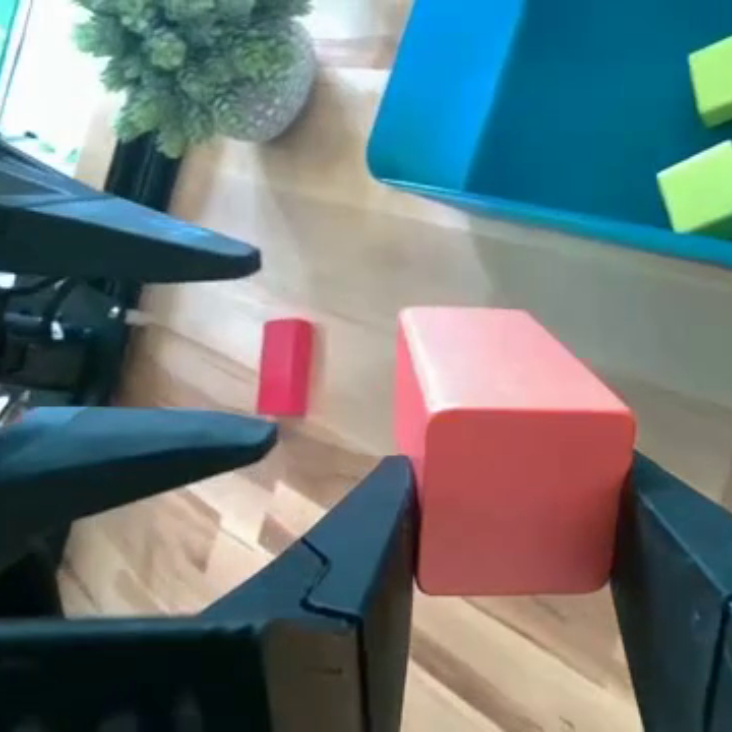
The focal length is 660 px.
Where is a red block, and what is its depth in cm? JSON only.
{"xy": [287, 334], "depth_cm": 41.0}
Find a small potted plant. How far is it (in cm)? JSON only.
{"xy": [210, 68], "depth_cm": 36.8}
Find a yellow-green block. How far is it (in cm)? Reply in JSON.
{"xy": [710, 204], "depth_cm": 25.5}
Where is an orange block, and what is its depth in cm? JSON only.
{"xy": [517, 428], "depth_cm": 8.9}
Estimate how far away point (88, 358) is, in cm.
52.7
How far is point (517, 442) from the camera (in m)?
0.089
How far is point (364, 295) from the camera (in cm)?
39.4
